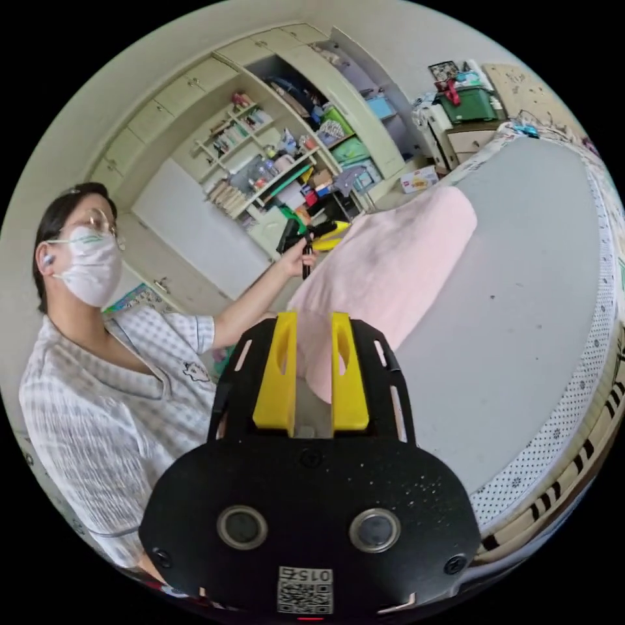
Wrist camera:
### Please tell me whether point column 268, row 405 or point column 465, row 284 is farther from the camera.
point column 465, row 284

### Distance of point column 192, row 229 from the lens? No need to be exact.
2.05 m

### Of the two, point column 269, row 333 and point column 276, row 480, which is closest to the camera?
point column 276, row 480

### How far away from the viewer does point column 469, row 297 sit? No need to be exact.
0.17 m

